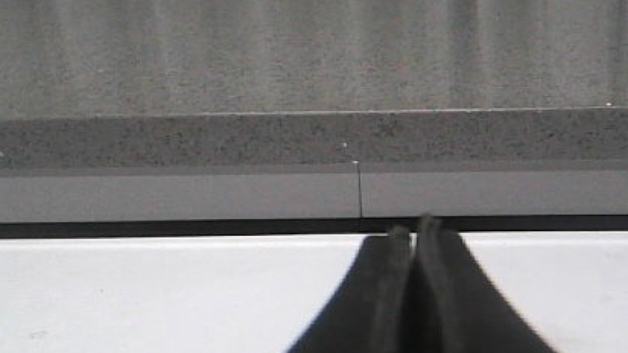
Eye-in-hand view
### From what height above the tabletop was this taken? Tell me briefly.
The camera is 273 millimetres above the tabletop.

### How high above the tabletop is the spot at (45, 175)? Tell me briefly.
Relative to the tabletop, the height of the spot at (45, 175) is 49 millimetres.

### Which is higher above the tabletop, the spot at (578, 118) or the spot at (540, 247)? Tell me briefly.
Of the spot at (578, 118) and the spot at (540, 247), the spot at (578, 118) is higher.

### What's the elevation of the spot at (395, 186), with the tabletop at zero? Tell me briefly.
Relative to the tabletop, the height of the spot at (395, 186) is 33 millimetres.

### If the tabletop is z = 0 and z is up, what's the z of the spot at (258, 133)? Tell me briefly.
The spot at (258, 133) is 82 millimetres above the tabletop.

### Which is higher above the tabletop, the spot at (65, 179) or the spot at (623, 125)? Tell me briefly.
The one that's higher is the spot at (623, 125).

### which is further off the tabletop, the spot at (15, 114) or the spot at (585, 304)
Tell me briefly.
The one that's higher is the spot at (15, 114).

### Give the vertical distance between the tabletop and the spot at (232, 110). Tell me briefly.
Measured up from the tabletop, the spot at (232, 110) is at 96 millimetres.

